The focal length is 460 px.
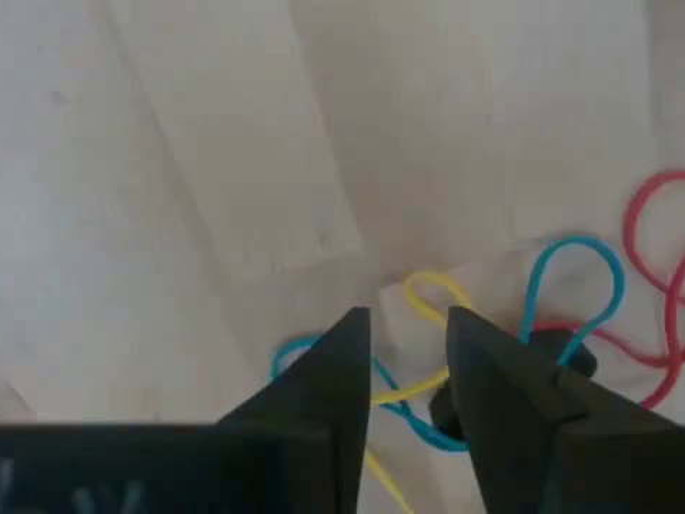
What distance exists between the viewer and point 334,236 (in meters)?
0.149

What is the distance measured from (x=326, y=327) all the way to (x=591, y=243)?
0.092 m

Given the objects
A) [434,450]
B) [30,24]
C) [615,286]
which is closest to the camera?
[30,24]

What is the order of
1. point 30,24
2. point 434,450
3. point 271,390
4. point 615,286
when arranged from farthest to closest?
point 434,450
point 615,286
point 30,24
point 271,390

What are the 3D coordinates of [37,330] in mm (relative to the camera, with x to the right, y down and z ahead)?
(-107, 26, 164)

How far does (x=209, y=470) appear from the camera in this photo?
0.113 ft

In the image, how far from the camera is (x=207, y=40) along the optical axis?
0.129 meters

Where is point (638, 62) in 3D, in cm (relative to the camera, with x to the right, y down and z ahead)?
(8.4, -5.5, 12.8)

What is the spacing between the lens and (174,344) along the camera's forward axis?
0.543 ft

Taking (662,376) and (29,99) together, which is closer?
(29,99)

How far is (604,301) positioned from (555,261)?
2.4cm

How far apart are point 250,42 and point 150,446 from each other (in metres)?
0.120

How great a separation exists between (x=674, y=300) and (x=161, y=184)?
17.3cm

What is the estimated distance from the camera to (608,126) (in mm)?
134

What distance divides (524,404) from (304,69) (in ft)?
0.346

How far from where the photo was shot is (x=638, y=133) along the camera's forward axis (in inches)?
5.31

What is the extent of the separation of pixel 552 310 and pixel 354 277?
6.9 cm

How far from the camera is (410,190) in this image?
0.143 metres

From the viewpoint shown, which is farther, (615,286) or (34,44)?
(615,286)

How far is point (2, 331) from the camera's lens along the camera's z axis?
0.165 m

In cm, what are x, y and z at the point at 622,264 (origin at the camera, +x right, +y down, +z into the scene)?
(9.3, 0.3, 15.0)

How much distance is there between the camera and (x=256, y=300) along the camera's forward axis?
0.520 ft

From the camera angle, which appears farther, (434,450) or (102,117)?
(434,450)
